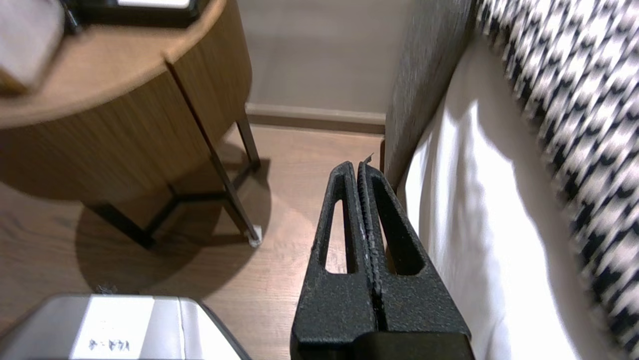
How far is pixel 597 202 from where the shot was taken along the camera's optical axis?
19.9 cm

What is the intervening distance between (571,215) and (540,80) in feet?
0.348

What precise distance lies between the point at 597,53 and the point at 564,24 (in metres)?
0.040

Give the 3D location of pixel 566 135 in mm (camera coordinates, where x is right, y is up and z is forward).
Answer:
(174, 33, 225)

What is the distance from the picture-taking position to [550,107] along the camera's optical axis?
238 mm

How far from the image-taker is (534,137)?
0.267m

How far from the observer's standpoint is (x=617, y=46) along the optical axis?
0.211m

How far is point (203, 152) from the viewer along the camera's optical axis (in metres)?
0.430

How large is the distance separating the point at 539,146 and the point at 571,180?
0.047 m

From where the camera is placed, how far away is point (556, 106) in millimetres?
234

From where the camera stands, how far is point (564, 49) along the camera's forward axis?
0.236 metres

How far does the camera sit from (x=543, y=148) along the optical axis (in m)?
0.245

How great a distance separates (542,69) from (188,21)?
322 mm

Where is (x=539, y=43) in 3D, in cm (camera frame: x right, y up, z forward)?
(17.4, 11.0, 25.3)

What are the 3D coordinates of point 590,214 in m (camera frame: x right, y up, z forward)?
(0.174, -0.021, 0.204)

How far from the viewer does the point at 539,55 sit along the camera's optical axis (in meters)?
0.250
